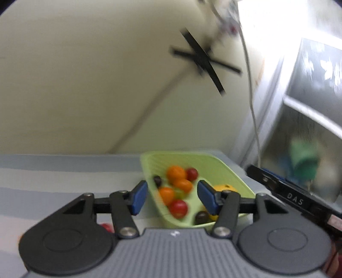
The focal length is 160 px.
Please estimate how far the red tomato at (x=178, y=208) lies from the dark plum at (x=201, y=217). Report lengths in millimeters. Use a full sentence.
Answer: As the crow flies, the red tomato at (x=178, y=208) to the dark plum at (x=201, y=217) is 36 mm.
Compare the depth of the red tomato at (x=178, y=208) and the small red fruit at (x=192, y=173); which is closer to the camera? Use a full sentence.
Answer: The nearer to the camera, of the red tomato at (x=178, y=208) and the small red fruit at (x=192, y=173), is the red tomato.
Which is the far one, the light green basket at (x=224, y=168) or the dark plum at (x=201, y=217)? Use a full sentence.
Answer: Comparing the dark plum at (x=201, y=217) and the light green basket at (x=224, y=168), the more distant object is the light green basket.
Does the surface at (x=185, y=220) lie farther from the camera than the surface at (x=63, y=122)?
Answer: no
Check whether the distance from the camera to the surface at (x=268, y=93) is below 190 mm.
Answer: no
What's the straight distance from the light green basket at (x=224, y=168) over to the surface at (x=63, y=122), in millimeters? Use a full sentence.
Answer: The light green basket at (x=224, y=168) and the surface at (x=63, y=122) sit about 358 mm from each other.
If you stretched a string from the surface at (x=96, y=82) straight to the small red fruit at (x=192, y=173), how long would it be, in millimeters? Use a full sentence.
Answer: The real-world distance between the surface at (x=96, y=82) and the small red fruit at (x=192, y=173) is approximately 265 mm.
